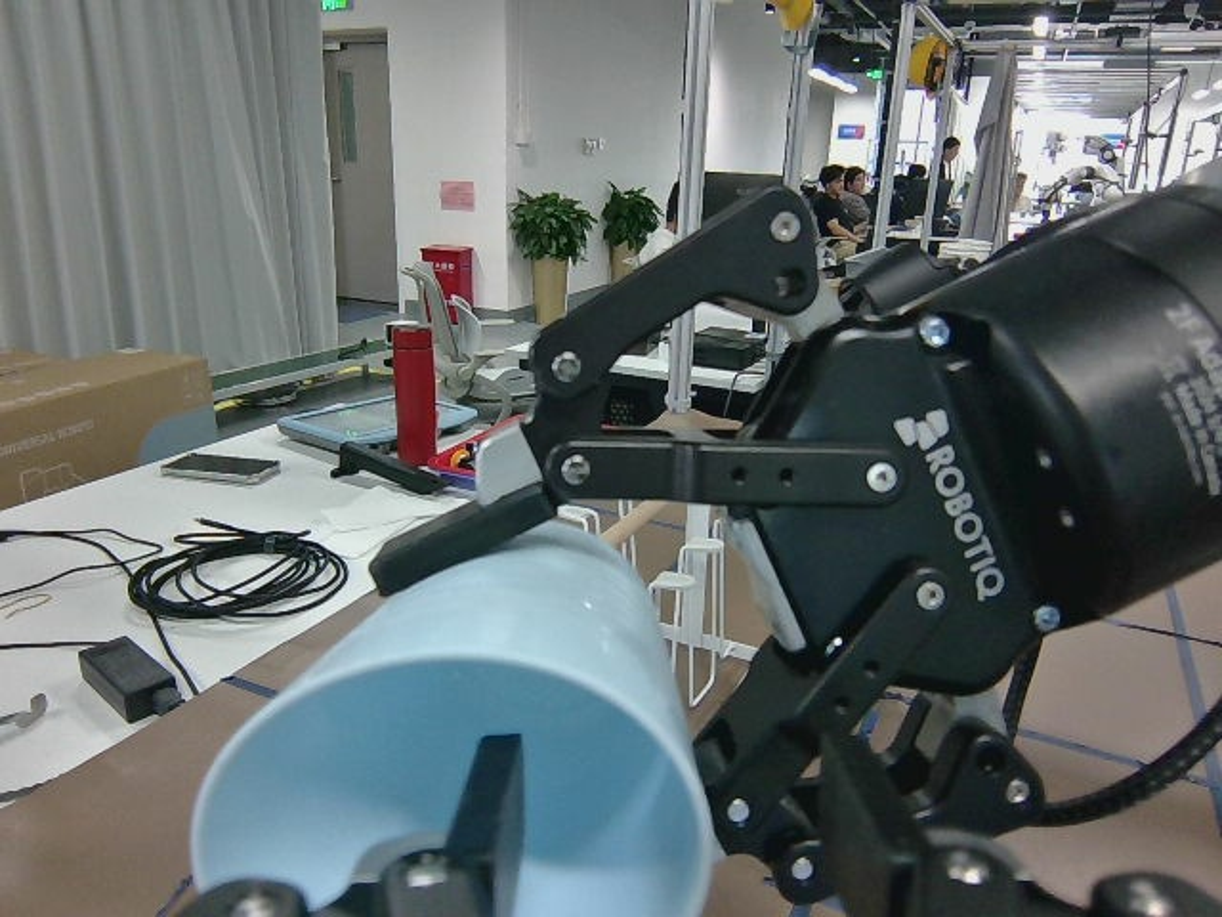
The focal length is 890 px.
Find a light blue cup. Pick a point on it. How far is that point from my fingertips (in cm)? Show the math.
Where the fingertips would meet: at (684, 780), depth: about 16.0 cm
Light blue cup: at (531, 640), depth: about 13.2 cm
Forward = object depth - fingertip depth = 13.2 - 16.0 = -2.8 cm
Right of the fingertips: about -2.5 cm
Down from the fingertips: about -3.1 cm
Total distance = sqrt(forward^2 + right^2 + down^2) = sqrt((-2.8)^2 + (-2.5)^2 + (-3.1)^2) = 4.9 cm
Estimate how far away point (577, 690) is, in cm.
16.9
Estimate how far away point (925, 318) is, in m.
0.172
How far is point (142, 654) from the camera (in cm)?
82.8
